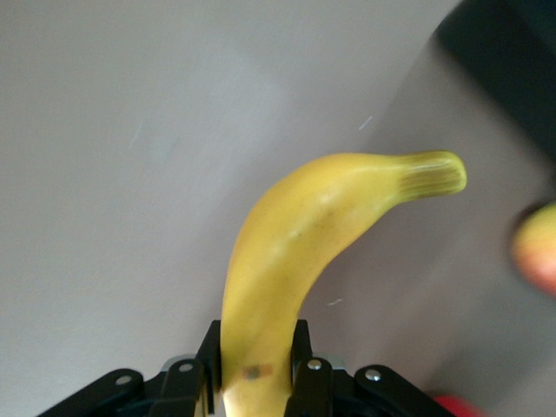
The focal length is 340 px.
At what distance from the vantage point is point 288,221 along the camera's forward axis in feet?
0.448

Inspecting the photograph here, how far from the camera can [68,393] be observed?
0.282 m

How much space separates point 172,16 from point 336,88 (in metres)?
0.129

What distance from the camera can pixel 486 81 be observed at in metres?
0.227

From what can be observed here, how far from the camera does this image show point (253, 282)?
0.446 feet

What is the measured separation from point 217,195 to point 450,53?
196mm

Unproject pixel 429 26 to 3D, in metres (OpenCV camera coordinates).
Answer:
(0.110, -0.137, 0.246)

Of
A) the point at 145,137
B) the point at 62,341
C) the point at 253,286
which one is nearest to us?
the point at 253,286

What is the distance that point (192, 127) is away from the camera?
0.826 ft

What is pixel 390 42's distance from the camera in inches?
9.72

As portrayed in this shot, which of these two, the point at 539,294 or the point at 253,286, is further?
the point at 539,294

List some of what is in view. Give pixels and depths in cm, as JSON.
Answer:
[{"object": "banana", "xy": [295, 252], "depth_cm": 13.5}]

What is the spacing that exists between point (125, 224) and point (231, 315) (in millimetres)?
162

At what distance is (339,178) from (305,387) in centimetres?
7.9

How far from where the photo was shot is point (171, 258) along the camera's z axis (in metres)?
0.266

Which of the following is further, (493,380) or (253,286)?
(493,380)

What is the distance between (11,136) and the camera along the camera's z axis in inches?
9.82

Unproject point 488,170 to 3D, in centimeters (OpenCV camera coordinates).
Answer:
(16.4, -3.3, 26.4)
